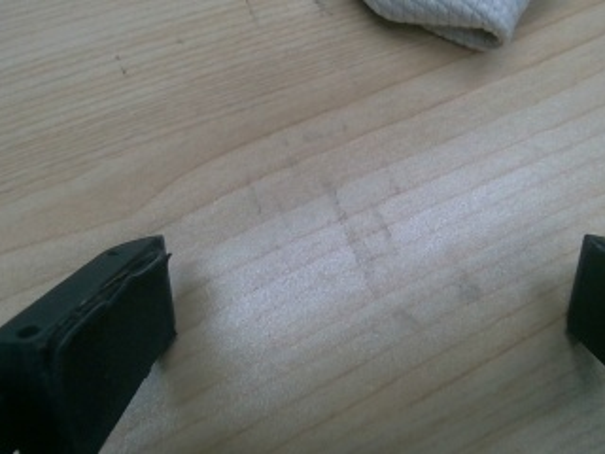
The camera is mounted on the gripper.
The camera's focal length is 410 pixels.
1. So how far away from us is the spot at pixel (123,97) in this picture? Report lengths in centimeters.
12.2 centimeters
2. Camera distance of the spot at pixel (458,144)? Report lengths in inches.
4.3 inches
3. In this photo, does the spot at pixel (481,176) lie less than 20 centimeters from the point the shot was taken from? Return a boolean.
true
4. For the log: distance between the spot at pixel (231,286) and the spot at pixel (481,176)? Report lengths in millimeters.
71 millimeters
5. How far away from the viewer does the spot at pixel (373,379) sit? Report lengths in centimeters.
9.3 centimeters
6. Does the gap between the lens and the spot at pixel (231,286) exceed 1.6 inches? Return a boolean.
true
